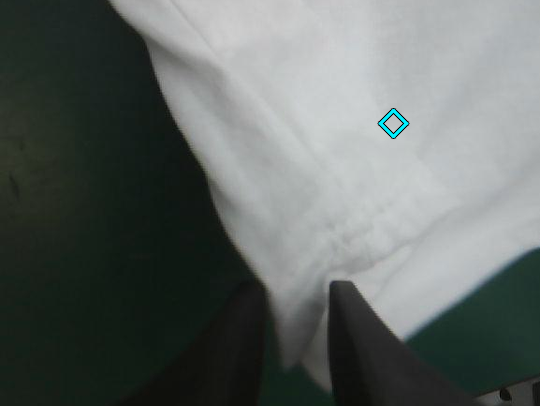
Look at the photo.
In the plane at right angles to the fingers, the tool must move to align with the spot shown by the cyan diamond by 0.035 m right and 0.035 m up.
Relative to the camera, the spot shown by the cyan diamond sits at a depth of 0.172 m.
